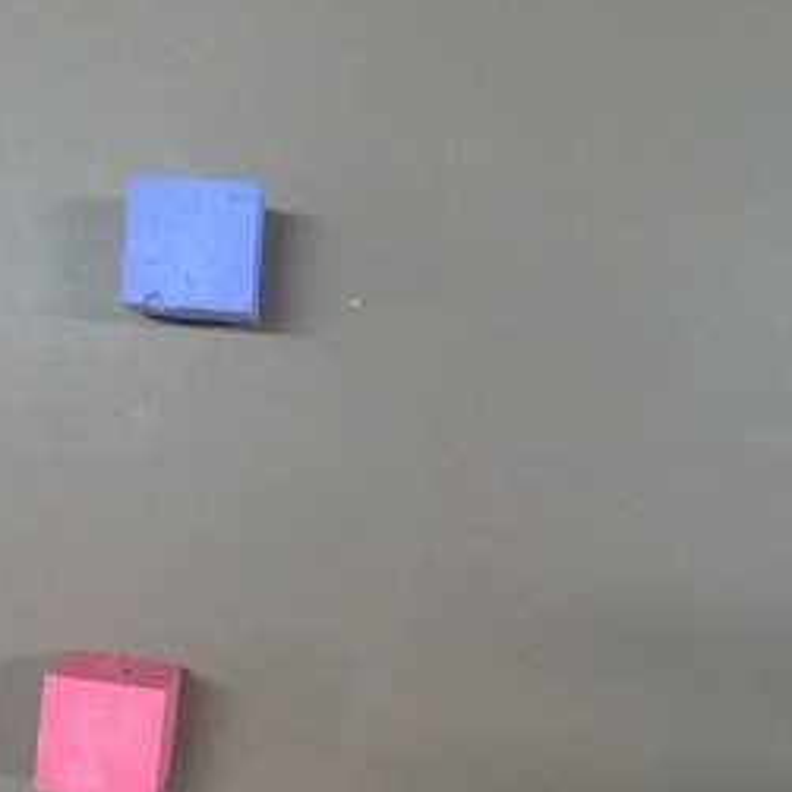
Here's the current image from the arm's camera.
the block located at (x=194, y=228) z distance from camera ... 0.56 m
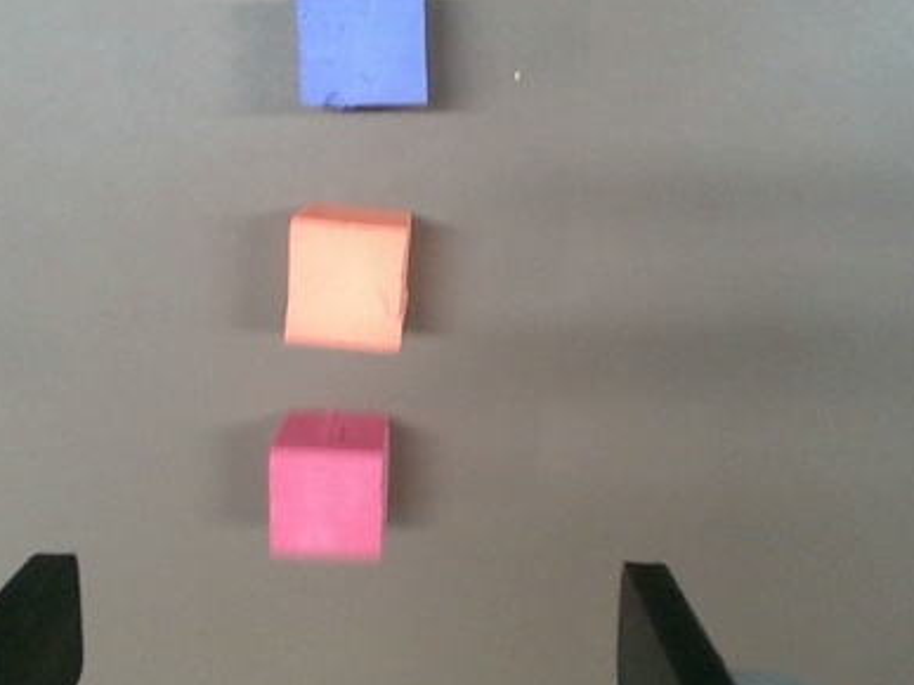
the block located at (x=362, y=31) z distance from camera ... 0.44 m
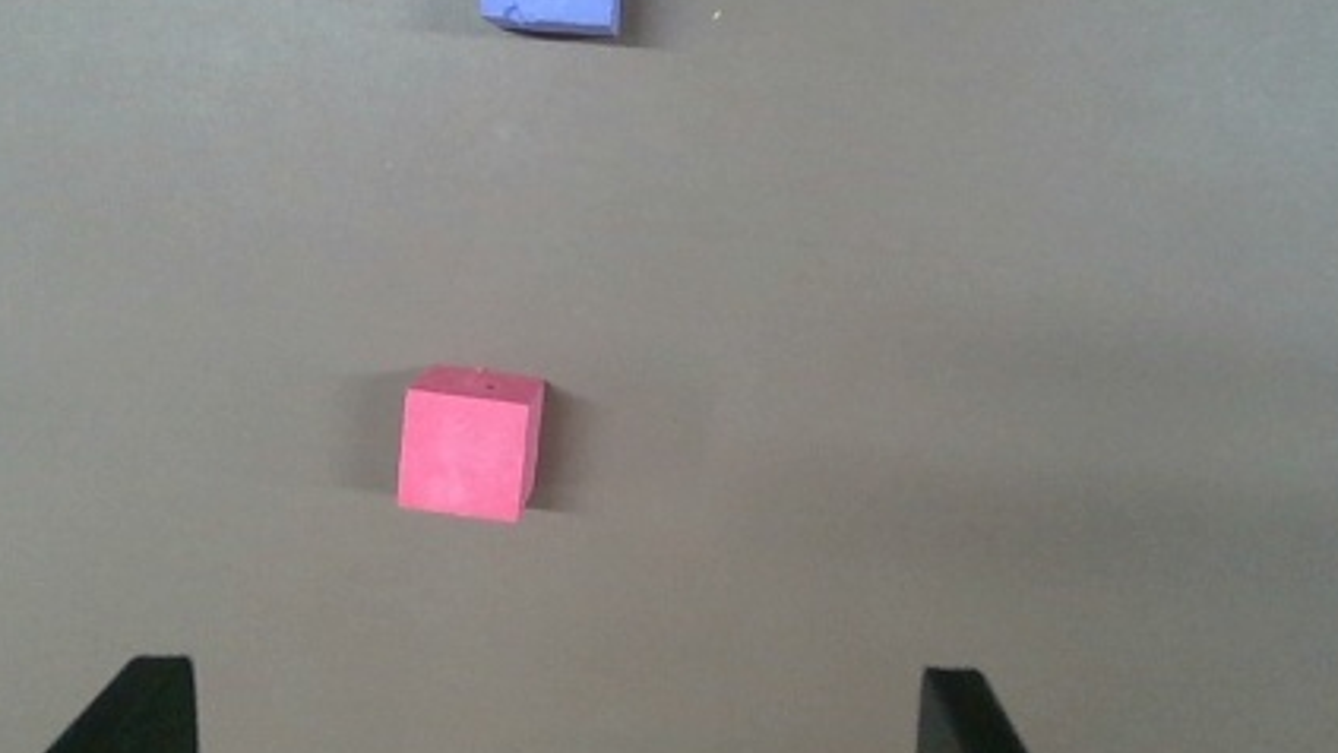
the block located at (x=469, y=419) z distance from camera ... 0.59 m
